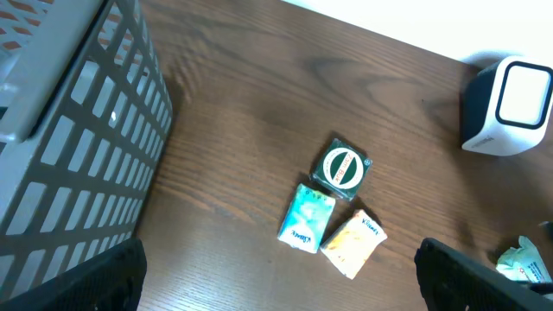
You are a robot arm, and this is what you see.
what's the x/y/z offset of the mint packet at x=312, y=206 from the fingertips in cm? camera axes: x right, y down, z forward (4.3, 3.0, 26.0)
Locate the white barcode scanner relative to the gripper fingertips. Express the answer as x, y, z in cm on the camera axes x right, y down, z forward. (30.6, -9.7, 27.7)
